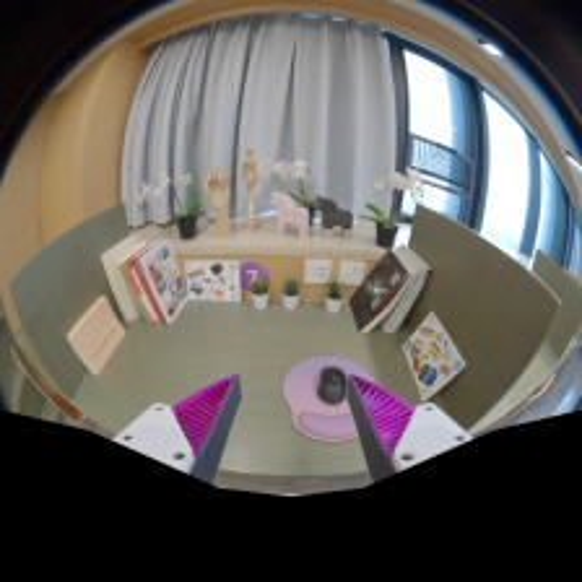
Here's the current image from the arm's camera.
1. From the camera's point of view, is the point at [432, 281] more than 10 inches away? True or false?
True.
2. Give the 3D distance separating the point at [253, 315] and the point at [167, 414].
~26.5 inches.
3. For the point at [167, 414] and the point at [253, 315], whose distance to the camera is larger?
The point at [253, 315].
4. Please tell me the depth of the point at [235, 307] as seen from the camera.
~31.0 inches.
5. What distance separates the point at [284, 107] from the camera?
~31.5 inches.
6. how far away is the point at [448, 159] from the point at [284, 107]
~41.3 inches.
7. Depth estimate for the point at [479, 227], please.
~41.0 inches.
